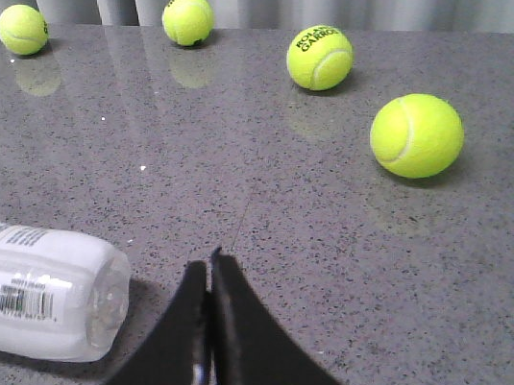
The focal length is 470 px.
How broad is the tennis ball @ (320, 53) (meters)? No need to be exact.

About 0.07 meters.

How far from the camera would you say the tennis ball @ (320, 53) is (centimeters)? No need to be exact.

47 centimeters or so.

